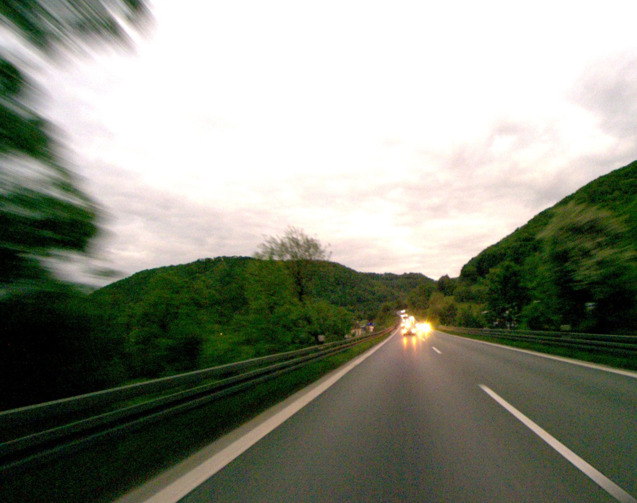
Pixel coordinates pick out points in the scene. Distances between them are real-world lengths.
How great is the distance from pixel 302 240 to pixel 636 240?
3804 cm

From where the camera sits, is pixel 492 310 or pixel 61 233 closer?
pixel 61 233

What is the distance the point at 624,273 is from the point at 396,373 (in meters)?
13.6

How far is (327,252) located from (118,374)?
34322mm

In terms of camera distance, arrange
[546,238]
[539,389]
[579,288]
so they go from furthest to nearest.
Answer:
[546,238]
[579,288]
[539,389]

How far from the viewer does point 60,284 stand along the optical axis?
11500mm

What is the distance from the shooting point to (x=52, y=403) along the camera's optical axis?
11062mm

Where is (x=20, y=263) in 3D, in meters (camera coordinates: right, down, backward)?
(-6.41, 0.43, -10.68)

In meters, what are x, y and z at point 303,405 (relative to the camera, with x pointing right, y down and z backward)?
(-0.34, 3.39, -8.74)

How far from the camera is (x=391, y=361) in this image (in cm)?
1762

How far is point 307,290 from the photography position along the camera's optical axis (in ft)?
158

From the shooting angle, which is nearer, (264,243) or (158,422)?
(158,422)

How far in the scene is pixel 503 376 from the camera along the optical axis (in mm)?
10554

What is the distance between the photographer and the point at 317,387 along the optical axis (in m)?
11.4

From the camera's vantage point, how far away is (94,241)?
498 inches

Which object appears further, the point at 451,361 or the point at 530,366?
the point at 451,361

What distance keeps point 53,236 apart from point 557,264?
22.4m

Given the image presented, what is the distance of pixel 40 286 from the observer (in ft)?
35.4

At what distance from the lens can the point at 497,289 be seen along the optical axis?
158ft

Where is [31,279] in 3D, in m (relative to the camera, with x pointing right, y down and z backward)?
(-6.31, 0.79, -10.77)

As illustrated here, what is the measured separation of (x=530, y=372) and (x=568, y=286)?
13340 mm

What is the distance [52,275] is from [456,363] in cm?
1292

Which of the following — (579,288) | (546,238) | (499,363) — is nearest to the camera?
(499,363)
